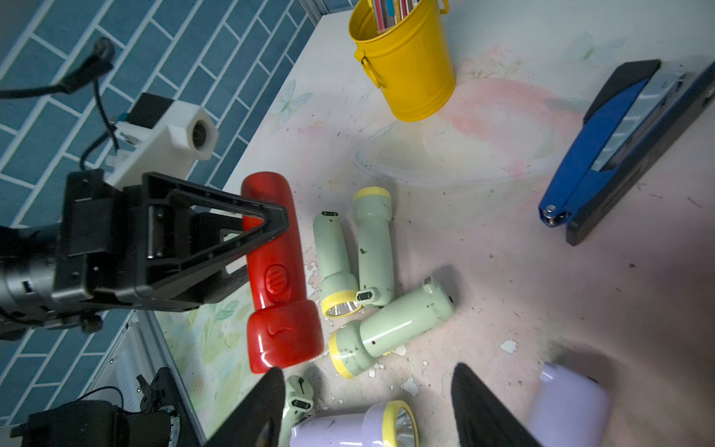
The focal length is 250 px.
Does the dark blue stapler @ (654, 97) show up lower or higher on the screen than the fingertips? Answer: Higher
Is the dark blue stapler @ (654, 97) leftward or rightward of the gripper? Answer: Right
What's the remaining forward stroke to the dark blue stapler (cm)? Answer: 15.7 centimeters
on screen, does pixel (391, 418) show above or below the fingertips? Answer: Below
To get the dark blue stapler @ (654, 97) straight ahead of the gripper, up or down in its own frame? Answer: Up
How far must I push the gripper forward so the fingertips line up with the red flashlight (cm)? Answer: 3.8 centimeters
